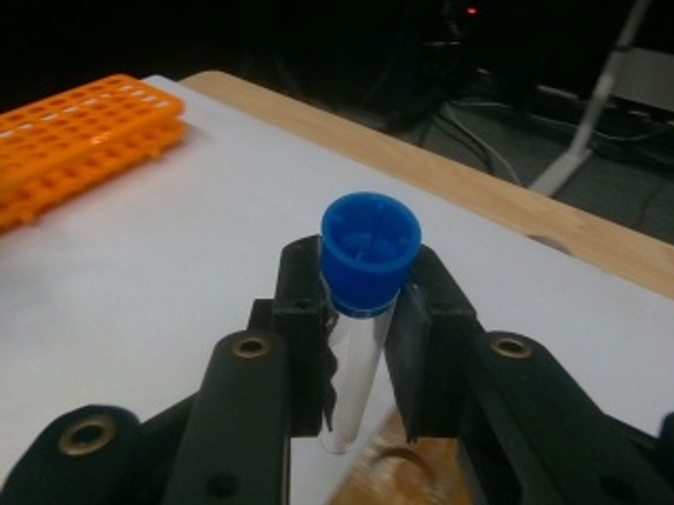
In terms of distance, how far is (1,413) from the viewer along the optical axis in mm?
264

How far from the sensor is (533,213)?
0.452m

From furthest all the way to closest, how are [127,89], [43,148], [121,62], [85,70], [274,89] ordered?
[274,89] > [121,62] > [85,70] > [127,89] > [43,148]

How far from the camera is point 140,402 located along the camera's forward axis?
273 millimetres

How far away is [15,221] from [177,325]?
205 mm

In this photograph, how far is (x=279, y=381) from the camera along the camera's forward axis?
0.203 ft

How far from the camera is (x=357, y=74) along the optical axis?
1581mm

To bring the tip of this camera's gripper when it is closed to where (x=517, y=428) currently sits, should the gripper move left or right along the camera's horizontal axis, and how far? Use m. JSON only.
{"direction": "right", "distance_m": 0.019}

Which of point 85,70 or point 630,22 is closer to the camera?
point 85,70

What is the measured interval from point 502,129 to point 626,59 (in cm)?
46.3

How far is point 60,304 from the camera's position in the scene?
0.326 m

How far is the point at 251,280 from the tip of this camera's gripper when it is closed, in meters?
0.247

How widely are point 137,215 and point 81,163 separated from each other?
0.083 metres

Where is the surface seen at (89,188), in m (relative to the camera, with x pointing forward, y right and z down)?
(0.430, -0.241, -0.063)

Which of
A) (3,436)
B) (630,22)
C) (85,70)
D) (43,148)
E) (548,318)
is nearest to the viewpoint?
(3,436)

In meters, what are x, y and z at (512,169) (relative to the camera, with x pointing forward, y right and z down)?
(1.606, 0.600, -0.286)

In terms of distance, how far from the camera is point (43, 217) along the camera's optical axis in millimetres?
396

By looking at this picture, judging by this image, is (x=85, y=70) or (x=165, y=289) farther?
(x=85, y=70)

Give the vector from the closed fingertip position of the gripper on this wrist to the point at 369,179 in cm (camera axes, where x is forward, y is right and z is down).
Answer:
(33.9, 2.9, -7.8)

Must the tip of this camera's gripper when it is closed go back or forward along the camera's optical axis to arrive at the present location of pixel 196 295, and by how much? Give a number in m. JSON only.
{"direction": "forward", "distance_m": 0.224}

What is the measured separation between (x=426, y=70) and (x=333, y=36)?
38.5 centimetres

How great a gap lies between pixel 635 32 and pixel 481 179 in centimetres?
124.4

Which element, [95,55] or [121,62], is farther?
[121,62]

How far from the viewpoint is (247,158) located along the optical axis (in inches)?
18.68

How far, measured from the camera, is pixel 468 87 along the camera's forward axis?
202.8cm

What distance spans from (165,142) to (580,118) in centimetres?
184.2

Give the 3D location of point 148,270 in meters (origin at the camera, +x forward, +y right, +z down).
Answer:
(0.355, -0.150, 0.014)
